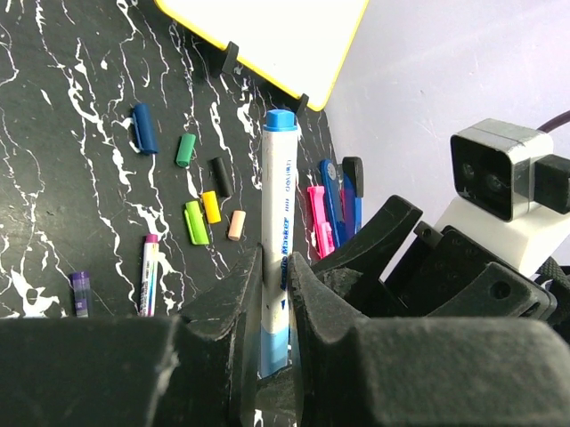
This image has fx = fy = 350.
Is distance camera to the surface at (97, 46) smaller than 110 millimeters? Write 1 for yes and 0 for no.
=> 0
Is distance camera to the surface at (446, 91) smaller than 700 millimeters? Write 1 for yes and 0 for no.
=> 1
Is distance camera to the surface at (313, 248) smaller than 280 millimeters? Write 1 for yes and 0 for no.
=> 0
Is distance camera to the surface at (322, 159) smaller than 800 millimeters? Write 1 for yes and 0 for no.
=> 1
Is distance camera to the surface at (527, 163) smaller than 100 millimeters? Write 1 for yes and 0 for no.
=> 0
